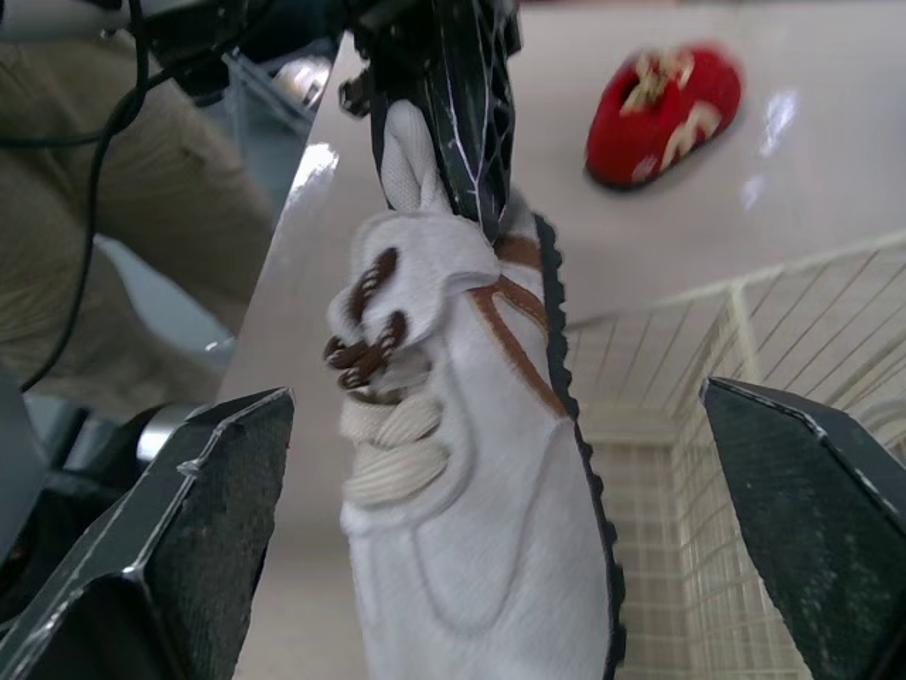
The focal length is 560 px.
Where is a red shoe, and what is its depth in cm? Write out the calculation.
Position in the image: (668, 102)
Edges: (625, 64), (687, 153)
Size in pixels = √((687 − 625)² + (153 − 64)²) = 108 px
True size ≈ 7.5 cm
Distance from the camera = focal length × true size ÷ size in pixels = 560 × 7.5 ÷ 108 = 38.9 cm
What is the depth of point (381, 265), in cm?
13.2
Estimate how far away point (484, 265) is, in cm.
13.5
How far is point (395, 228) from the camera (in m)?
0.139
